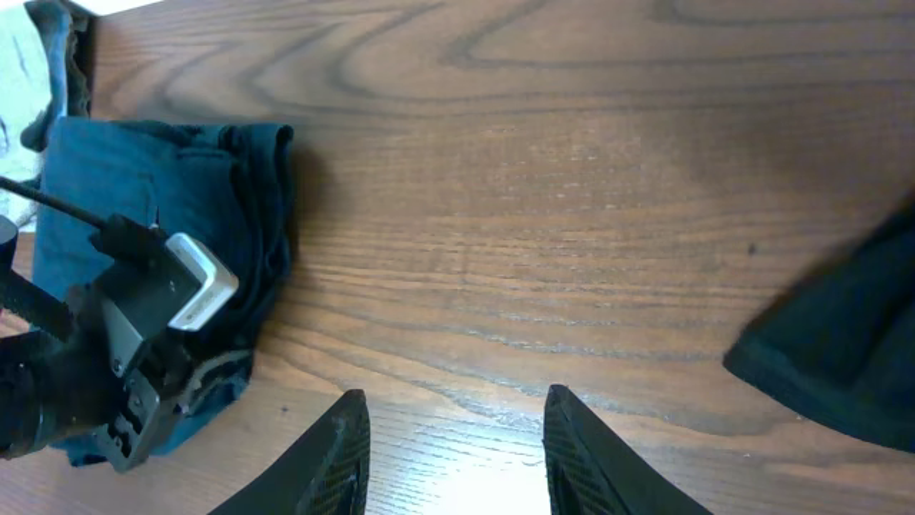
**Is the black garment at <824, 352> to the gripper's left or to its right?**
right

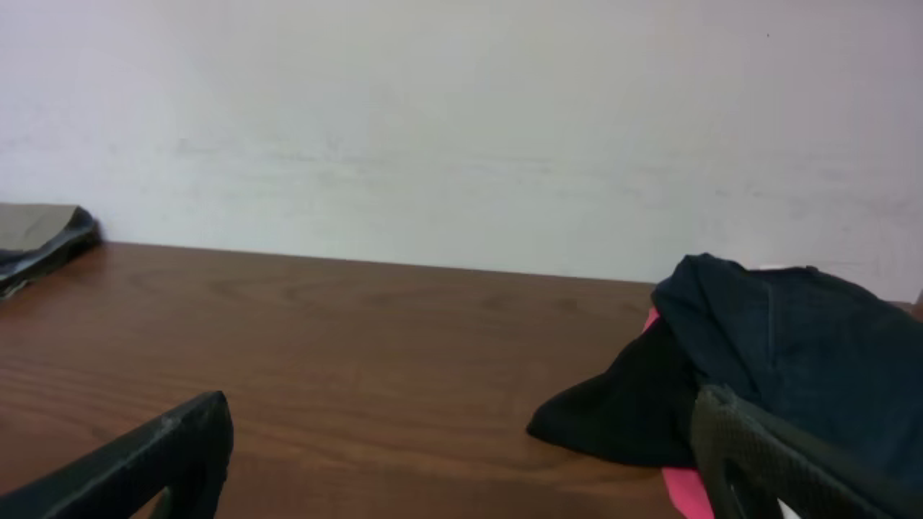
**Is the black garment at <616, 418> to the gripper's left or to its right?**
right

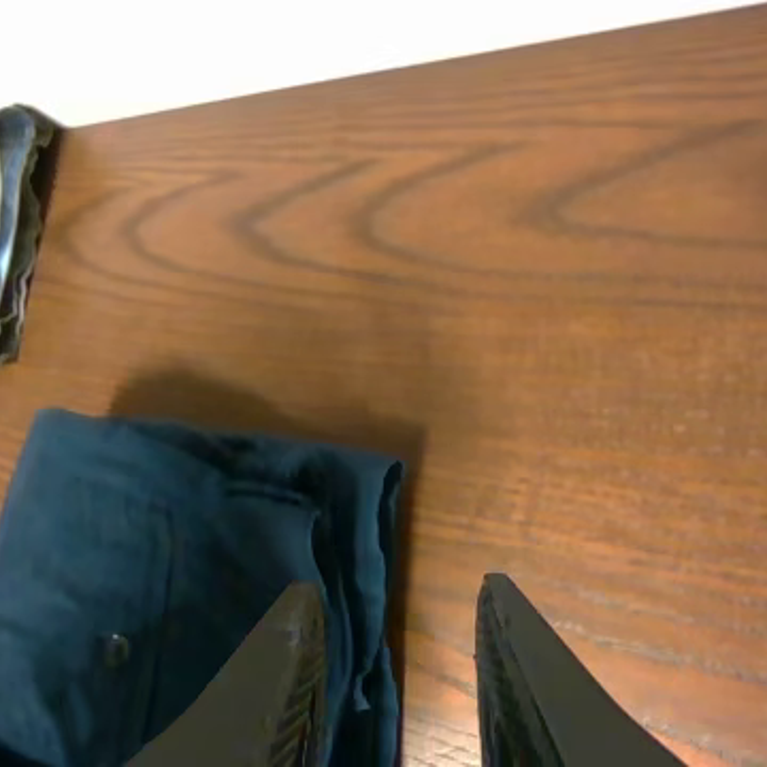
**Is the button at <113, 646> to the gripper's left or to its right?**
left

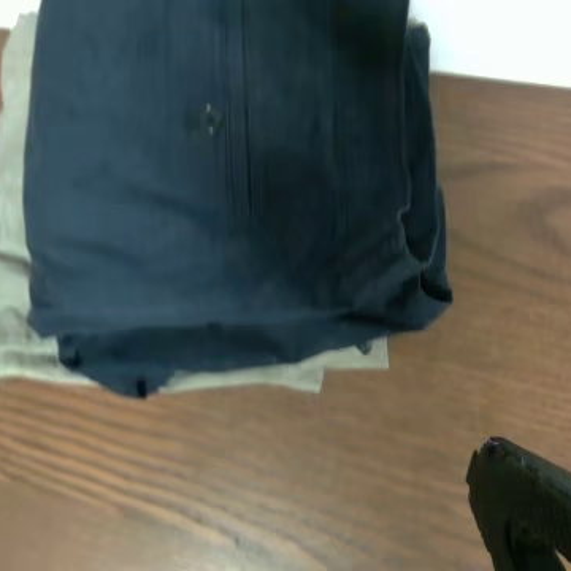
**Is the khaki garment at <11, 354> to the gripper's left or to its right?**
left

